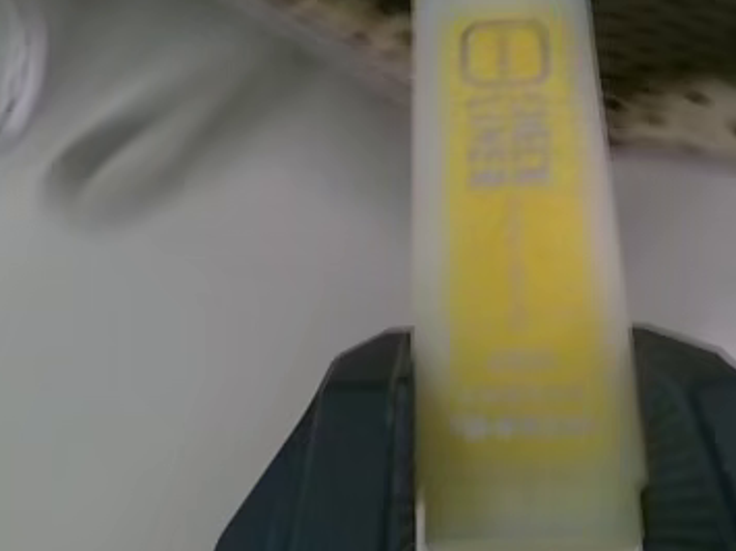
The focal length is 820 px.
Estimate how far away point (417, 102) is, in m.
0.104
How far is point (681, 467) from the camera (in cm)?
7.1
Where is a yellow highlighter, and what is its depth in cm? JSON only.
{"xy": [529, 448], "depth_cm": 8.4}
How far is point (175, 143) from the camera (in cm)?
17.3
